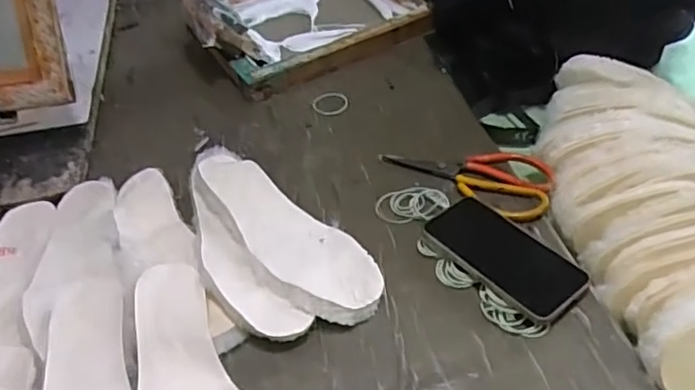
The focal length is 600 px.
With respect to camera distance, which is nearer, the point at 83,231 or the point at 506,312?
the point at 506,312

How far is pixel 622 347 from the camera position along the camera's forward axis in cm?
51.0

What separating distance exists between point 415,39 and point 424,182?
0.312 m

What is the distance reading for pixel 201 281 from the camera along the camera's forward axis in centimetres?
56.6

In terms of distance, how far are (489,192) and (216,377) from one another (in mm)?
348

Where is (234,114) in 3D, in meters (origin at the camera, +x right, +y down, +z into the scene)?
(-0.156, -0.112, 0.823)

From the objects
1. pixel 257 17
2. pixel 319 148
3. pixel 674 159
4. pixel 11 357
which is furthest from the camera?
pixel 257 17

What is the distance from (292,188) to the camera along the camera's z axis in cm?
69.4

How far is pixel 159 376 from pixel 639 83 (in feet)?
2.053

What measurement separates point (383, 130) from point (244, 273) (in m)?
0.292

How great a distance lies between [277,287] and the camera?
558 mm

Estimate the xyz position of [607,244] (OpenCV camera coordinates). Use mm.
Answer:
(250, 48, 574)

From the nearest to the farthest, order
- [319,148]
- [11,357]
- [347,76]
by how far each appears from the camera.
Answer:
[11,357] → [319,148] → [347,76]

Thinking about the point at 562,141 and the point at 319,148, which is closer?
the point at 562,141

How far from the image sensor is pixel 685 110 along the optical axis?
70.2 centimetres

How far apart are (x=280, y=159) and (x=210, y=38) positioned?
22.5 centimetres

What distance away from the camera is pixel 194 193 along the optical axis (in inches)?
26.59

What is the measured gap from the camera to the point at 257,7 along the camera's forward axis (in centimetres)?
102.0

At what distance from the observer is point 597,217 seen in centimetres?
60.3

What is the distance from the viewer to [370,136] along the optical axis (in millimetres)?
763

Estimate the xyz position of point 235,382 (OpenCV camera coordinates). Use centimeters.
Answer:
(-9.6, 16.1, 51.3)

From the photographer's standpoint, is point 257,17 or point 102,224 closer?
point 102,224
